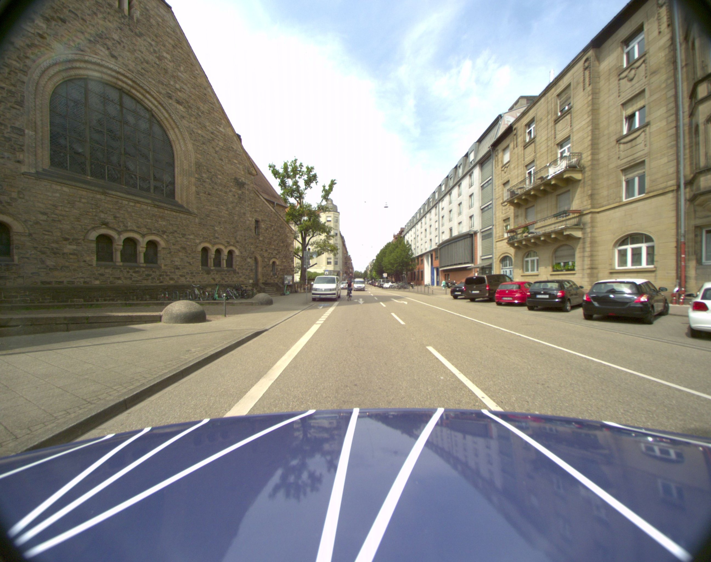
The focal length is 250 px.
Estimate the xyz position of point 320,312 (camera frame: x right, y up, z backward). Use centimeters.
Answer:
(-191, -153, -1305)

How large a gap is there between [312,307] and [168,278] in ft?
29.5

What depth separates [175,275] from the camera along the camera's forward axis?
51.9ft

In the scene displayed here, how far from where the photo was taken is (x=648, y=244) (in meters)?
13.2

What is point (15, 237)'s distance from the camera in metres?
10.2

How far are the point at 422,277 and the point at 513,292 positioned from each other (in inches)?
1737

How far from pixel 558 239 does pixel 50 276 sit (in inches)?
1134

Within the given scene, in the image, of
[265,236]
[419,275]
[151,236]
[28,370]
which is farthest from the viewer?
[419,275]

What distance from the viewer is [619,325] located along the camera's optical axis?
29.3ft

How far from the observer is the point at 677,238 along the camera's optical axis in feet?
37.3

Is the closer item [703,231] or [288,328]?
[288,328]

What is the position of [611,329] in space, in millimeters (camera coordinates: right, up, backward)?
(8627, -1529, -8453)

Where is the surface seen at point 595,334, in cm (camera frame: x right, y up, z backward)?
(775, -163, -810)

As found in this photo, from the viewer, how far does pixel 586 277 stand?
15.5m

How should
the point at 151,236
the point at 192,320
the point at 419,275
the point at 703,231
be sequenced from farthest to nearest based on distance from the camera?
the point at 419,275 → the point at 151,236 → the point at 703,231 → the point at 192,320

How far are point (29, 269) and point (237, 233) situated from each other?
10843mm

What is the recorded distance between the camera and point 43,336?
20.5 feet

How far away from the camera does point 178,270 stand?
51.9 ft

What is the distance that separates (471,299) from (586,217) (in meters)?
8.31

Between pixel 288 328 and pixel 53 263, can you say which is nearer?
pixel 288 328

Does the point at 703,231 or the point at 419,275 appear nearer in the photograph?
the point at 703,231

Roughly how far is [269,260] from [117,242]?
11904 mm

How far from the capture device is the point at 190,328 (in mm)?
8129
